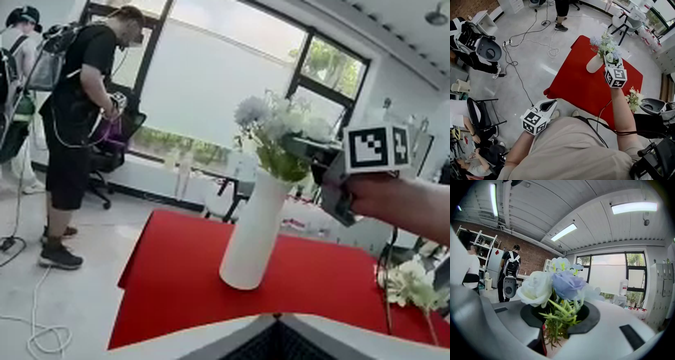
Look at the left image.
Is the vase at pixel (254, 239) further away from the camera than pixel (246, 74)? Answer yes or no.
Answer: No
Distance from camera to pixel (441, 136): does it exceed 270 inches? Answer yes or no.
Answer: No
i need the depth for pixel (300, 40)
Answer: About 2.865 metres
